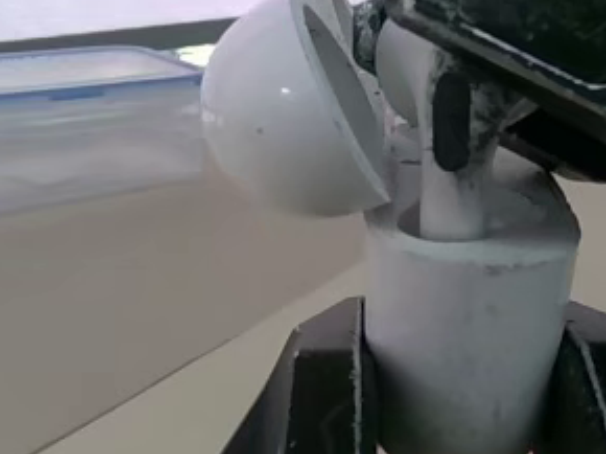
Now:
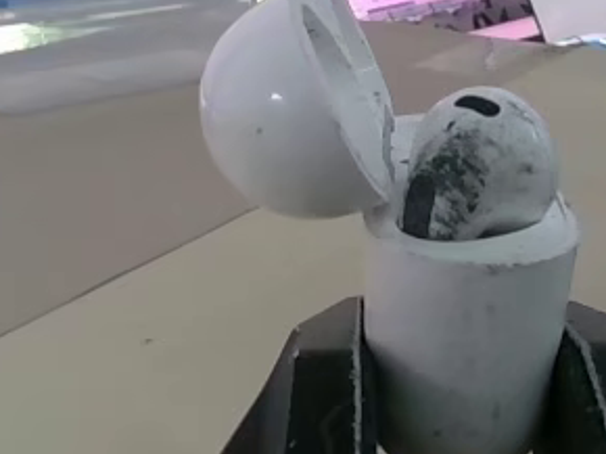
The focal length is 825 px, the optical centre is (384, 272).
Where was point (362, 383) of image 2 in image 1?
on the gripper
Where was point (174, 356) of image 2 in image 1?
out of view
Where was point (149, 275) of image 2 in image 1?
[85, 441]
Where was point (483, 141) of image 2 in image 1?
moved
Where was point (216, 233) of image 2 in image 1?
[160, 386]
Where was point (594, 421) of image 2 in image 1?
on the gripper
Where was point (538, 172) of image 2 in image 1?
moved
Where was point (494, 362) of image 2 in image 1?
on the gripper
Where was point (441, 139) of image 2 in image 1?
moved
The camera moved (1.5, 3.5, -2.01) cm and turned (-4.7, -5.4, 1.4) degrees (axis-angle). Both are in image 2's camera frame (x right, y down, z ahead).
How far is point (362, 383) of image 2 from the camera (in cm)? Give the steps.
Match in image 1: it moves with the camera, so can't triangulate
Depth by eye ~ 7.5 cm
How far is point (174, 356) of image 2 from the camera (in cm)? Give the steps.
Match in image 1: out of view, so can't triangulate
Depth by eye ~ 26.1 cm
